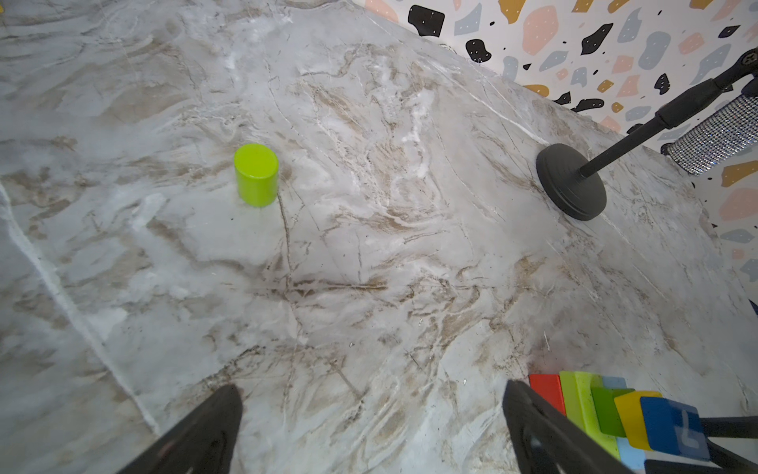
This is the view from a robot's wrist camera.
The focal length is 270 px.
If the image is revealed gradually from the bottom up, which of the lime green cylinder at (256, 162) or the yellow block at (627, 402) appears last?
The lime green cylinder

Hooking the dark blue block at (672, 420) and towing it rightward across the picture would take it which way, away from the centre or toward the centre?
Away from the centre

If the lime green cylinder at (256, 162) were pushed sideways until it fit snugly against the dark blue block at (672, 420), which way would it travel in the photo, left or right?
Right

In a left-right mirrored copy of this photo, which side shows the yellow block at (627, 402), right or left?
Left

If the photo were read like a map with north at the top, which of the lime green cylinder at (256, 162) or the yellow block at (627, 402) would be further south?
The yellow block

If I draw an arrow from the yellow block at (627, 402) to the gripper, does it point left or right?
Left

